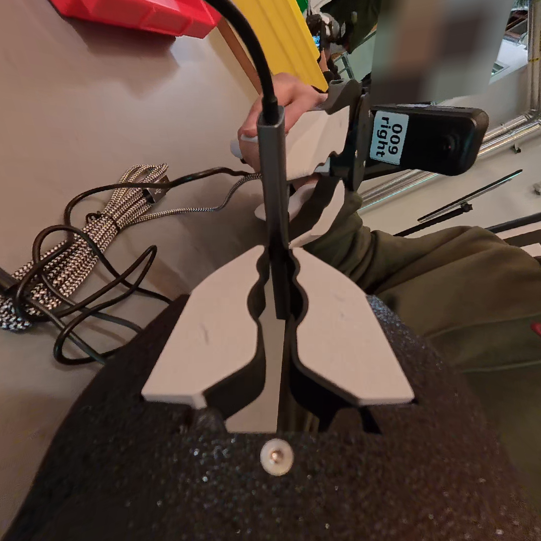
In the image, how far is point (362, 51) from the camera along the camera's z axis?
3.295 metres

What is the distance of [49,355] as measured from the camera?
146mm

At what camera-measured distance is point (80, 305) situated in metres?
0.153

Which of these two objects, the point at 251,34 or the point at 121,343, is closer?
the point at 251,34

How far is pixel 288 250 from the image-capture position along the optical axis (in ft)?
0.399

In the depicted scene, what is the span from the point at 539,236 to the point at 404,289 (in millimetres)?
551

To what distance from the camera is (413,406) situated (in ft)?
0.197

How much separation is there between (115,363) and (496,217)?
3.698m

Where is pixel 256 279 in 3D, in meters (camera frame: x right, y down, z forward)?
(-0.005, 0.003, 0.102)

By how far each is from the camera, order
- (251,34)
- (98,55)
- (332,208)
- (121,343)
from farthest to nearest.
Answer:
(98,55), (332,208), (121,343), (251,34)

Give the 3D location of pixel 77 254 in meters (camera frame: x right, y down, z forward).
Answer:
(-0.115, -0.010, 0.164)

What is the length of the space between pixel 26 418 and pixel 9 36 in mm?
239

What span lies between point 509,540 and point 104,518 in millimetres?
62

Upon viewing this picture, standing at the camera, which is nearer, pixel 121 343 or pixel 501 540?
pixel 501 540

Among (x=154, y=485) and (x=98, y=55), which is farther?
(x=98, y=55)

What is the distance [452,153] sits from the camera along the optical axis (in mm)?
196

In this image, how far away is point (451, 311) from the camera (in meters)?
0.350

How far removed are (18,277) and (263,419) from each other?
0.723ft

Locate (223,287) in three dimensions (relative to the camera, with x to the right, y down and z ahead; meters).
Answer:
(-0.017, 0.006, 0.098)

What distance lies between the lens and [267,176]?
0.346 ft

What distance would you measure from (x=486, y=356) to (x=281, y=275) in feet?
1.038

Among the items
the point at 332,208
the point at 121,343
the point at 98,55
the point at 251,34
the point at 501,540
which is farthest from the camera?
the point at 98,55

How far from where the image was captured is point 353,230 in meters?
0.387
